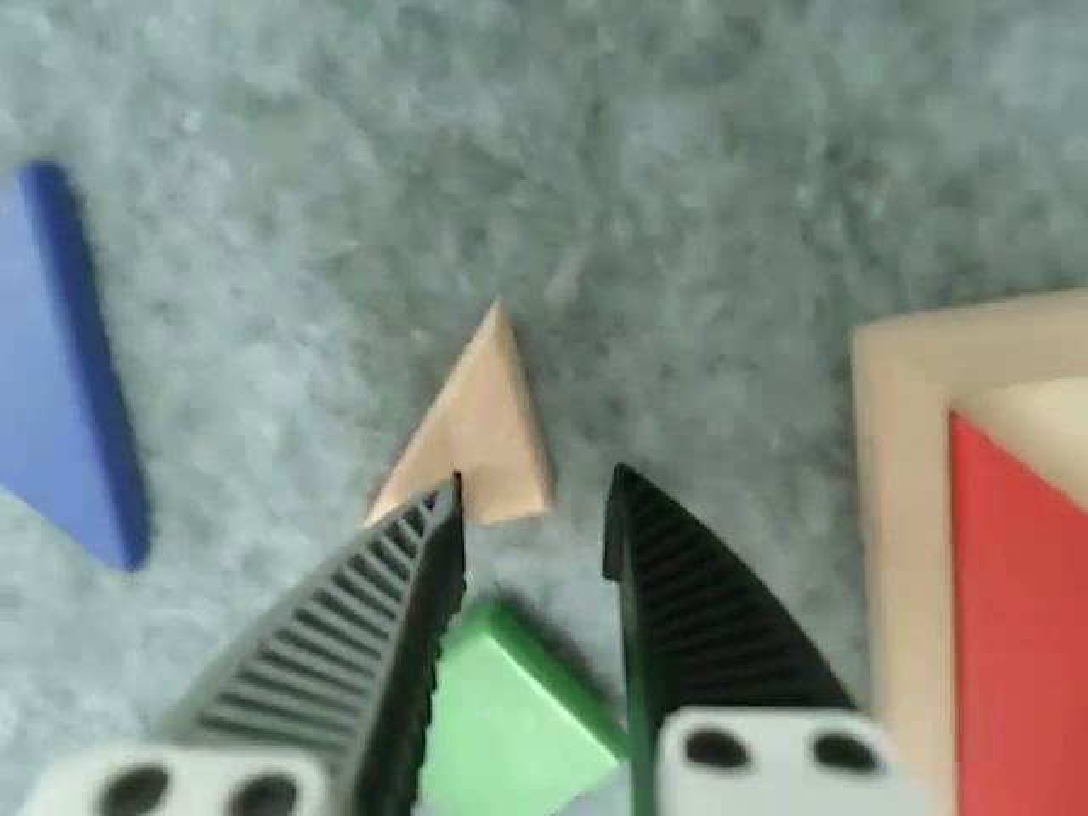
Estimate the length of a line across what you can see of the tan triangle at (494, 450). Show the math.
Physical span ≈ 2.3 cm
Edge pixels: (428, 411), (552, 485)
Span in pixels = √((552 - 428)² + (485 - 411)²) = 144 px
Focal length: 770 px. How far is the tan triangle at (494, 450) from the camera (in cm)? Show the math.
Distance = focal length · physical span / span in pixels = 770 · 2.3 / 144 = 12.3 cm
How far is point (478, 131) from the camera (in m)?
0.11
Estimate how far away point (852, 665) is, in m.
0.13
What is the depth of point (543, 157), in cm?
11.1
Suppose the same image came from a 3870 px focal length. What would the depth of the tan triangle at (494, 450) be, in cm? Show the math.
Distance = focal length · physical span / span in pixels = 3870 · 2.3 / 144 = 61.8 cm
